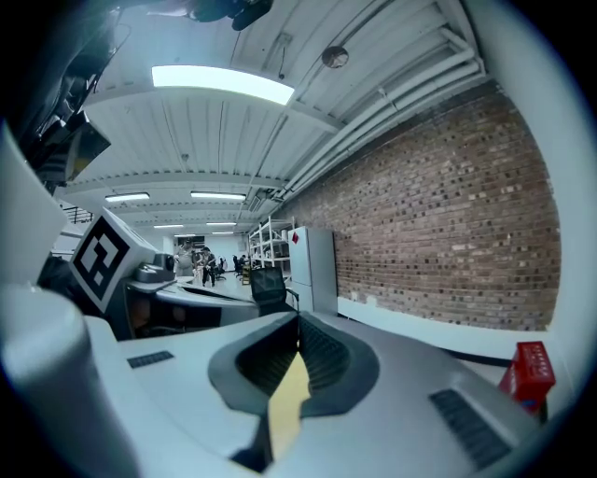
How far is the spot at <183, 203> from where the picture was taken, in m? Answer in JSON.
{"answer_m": 3.33}
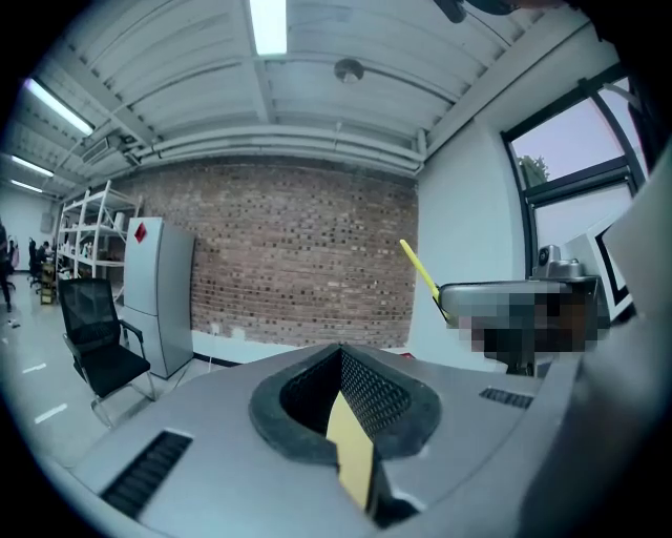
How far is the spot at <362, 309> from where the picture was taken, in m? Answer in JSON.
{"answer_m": 1.69}
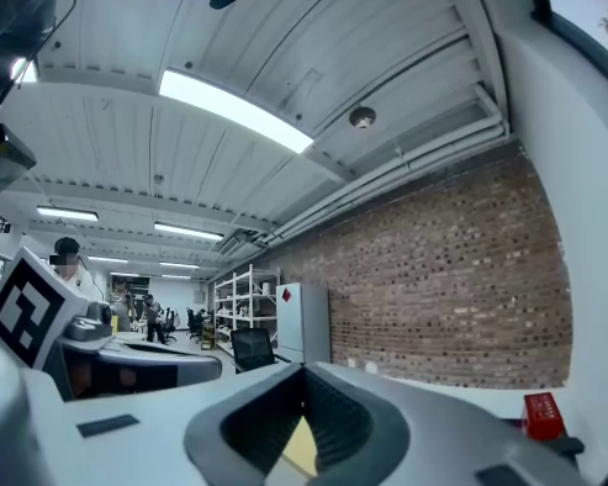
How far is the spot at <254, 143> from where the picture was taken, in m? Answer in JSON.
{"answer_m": 1.84}
